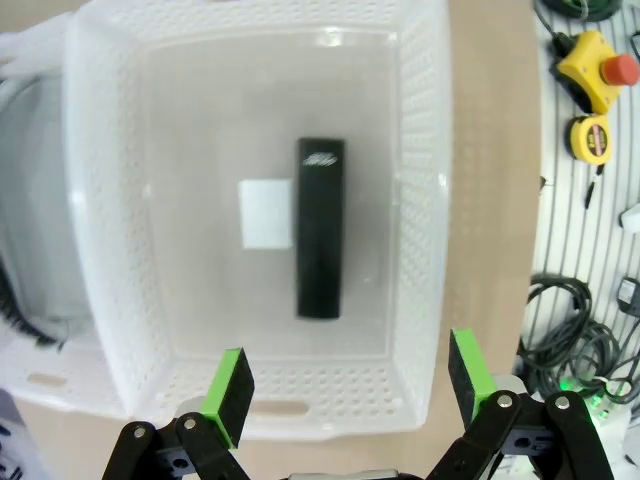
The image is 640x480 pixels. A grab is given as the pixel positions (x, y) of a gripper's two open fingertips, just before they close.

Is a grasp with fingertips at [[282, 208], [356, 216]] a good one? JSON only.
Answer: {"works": true}

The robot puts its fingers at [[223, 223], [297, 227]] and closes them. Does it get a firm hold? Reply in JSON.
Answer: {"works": false, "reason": "finger_hits_object"}

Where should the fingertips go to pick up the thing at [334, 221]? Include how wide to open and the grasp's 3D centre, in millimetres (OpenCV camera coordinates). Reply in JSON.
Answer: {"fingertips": [[280, 222], [356, 224]], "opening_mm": 50, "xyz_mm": [-2, -15, 238]}

